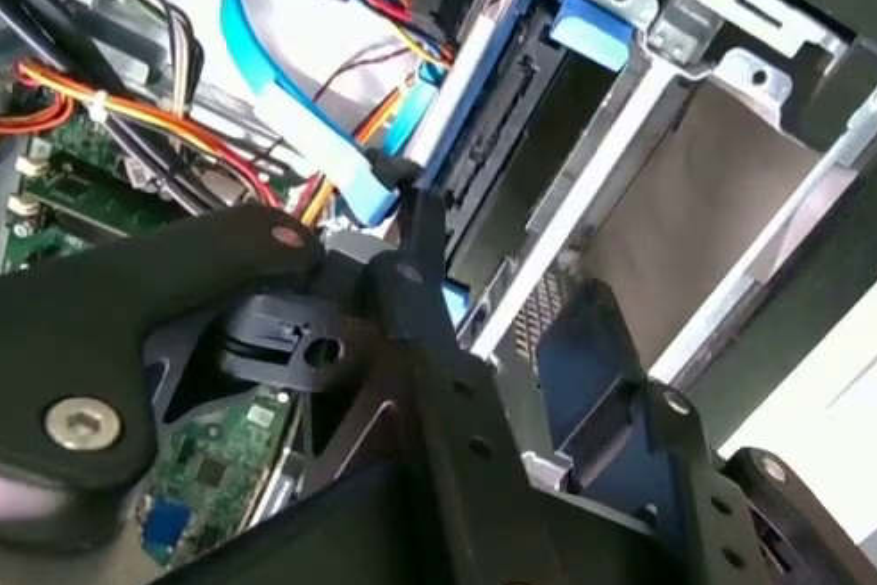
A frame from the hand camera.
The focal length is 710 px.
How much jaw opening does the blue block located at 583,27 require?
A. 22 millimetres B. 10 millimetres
B
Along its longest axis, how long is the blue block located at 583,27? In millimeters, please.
16 millimetres
